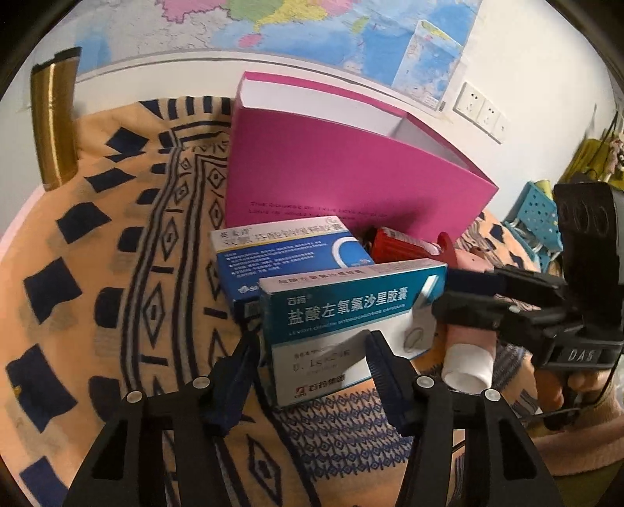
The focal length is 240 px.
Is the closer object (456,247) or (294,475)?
(294,475)

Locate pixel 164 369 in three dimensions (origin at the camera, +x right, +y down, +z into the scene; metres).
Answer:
(-0.083, 0.053, 0.108)

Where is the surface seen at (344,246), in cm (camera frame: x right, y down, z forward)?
(2.4, -2.1, 17.8)

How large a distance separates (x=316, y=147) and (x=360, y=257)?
8.5 cm

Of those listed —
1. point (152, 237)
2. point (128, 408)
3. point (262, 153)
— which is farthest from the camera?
point (152, 237)

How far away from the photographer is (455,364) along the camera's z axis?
0.133 metres

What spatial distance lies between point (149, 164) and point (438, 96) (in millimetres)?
555

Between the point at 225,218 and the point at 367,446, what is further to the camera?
the point at 225,218

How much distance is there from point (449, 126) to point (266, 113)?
530 mm

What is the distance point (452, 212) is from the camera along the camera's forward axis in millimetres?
233

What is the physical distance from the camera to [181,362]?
115 millimetres

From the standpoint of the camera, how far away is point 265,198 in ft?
0.570

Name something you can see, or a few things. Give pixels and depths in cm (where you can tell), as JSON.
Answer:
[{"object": "blue stool", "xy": [538, 218]}, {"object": "blue medicine box", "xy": [289, 257], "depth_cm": 15.5}, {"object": "gold cylinder", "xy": [55, 125]}]

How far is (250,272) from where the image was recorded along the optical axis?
0.139 m

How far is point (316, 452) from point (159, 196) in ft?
0.827

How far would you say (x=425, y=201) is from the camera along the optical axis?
210mm

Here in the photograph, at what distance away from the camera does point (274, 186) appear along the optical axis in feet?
0.544

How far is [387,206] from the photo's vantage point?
0.207m
